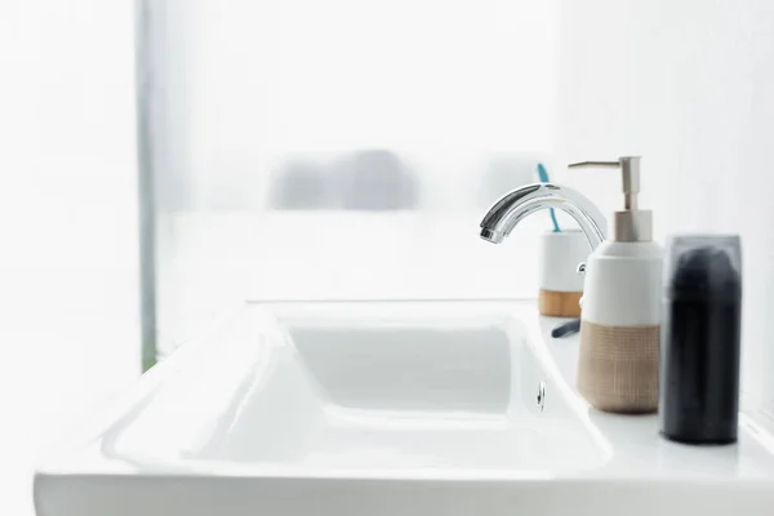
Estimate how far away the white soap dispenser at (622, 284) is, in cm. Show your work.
Opposite edges: (620, 157), (630, 414)
Actual span ≈ 19.8 cm
Span in pixels = sqrt((630 - 620)^2 + (414 - 157)^2) = 257 px
Focal length ≈ 820 px
Distance from the camera = focal length * actual span / span in pixels = 820 * 19.8 / 257 = 63.2 cm
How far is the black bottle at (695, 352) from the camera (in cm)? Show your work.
Opposite edges: (703, 235), (698, 443)
Actual span ≈ 13.7 cm
Span in pixels = sqrt((703 - 698)^2 + (443 - 235)^2) = 208 px
Distance from the camera = focal length * actual span / span in pixels = 820 * 13.7 / 208 = 54.0 cm
